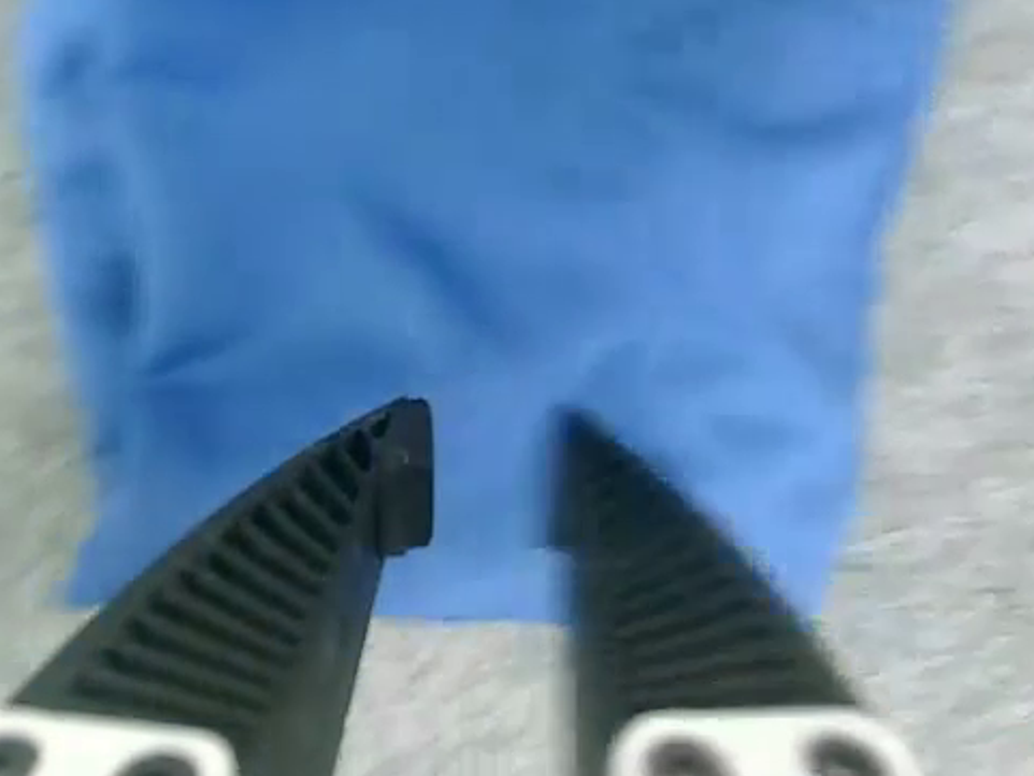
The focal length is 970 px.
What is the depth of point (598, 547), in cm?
10.3
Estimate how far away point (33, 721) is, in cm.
7.4
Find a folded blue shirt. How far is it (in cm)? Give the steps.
Location: (478, 162)
Endpoints: (37, 188), (897, 188)
Size in the image = 897 − 37 = 860 px
Real size ≈ 16.7 cm
Distance from the camera = focal length × real size / size in the image = 970 × 16.7 / 860 = 18.8 cm
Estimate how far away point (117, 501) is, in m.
0.199
